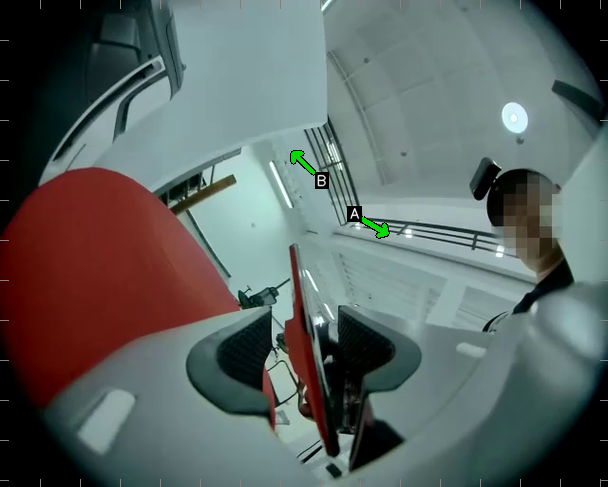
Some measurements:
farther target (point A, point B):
point B
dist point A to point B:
2.33 m
